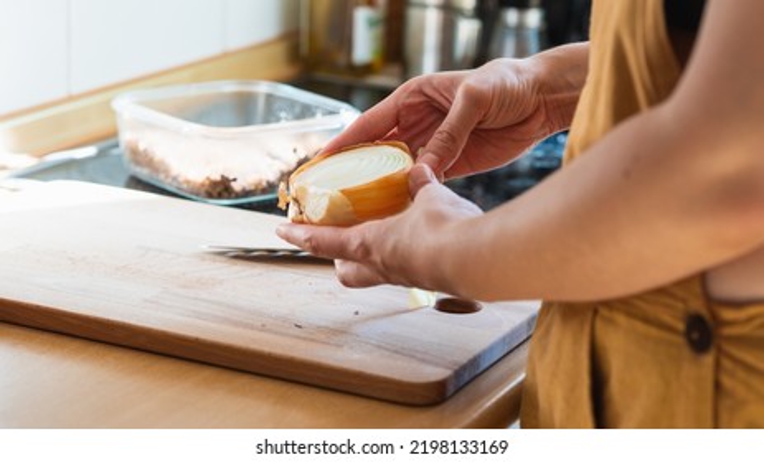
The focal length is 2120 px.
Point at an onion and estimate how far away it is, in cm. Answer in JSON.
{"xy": [350, 185], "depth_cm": 140.3}
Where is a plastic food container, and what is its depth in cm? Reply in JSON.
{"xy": [225, 136], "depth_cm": 174.2}
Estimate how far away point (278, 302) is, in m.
1.451
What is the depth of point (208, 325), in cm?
139.9
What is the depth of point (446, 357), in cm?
136.9
